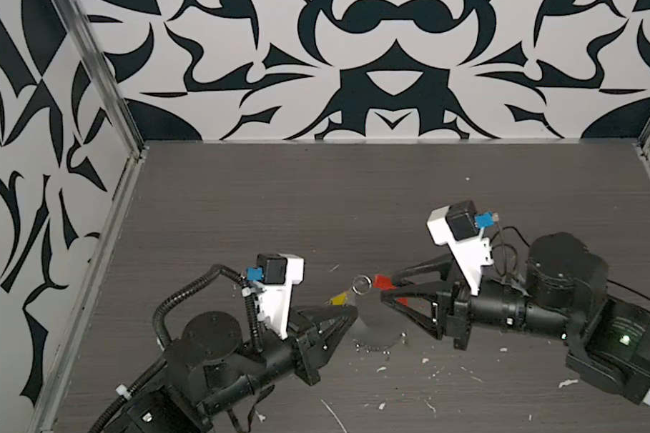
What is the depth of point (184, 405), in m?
0.558
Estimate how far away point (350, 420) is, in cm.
84.9
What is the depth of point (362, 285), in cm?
67.9
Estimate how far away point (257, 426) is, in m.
0.848
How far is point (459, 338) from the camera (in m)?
0.556
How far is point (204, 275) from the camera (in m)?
0.488
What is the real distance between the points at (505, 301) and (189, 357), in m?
0.313
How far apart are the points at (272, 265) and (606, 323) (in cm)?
35.1
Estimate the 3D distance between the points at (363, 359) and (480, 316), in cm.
40.4
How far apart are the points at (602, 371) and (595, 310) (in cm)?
5.7
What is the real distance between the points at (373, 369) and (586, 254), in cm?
50.3
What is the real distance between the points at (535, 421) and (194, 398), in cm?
55.7
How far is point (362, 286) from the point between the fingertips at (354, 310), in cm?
3.1
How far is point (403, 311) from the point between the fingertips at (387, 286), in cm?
3.7
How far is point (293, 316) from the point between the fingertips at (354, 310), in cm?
8.8
